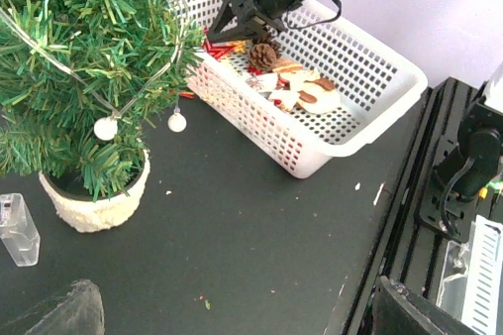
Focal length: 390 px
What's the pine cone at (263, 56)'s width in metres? Around 0.041 m across.
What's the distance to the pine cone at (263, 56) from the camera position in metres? Looks like 0.613 m.
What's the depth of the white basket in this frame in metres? Somewhere near 0.585 m.
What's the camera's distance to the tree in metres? About 0.234 m.
